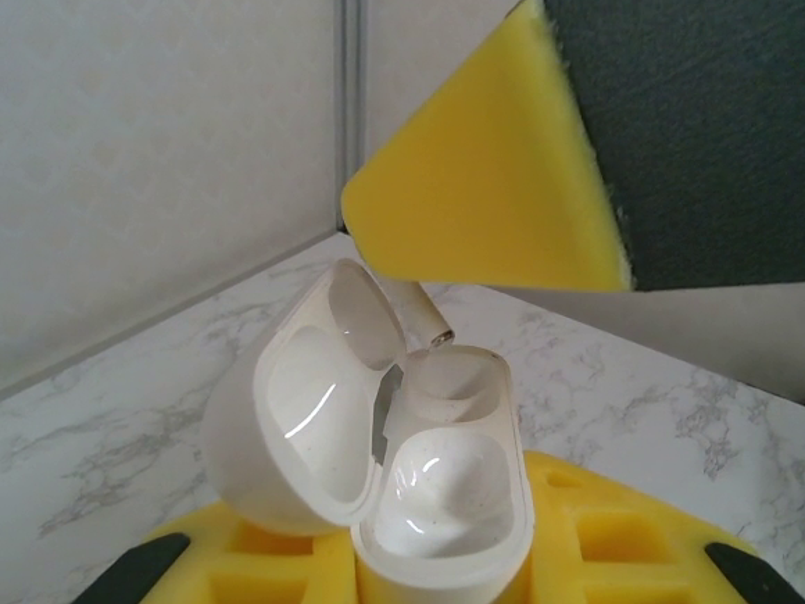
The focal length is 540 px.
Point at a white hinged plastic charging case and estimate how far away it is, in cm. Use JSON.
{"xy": [426, 482], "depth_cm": 7.2}
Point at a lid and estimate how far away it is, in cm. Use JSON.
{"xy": [292, 446], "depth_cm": 5.4}
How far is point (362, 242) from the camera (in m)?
0.081
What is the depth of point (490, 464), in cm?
7.5
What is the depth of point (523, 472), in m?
0.072
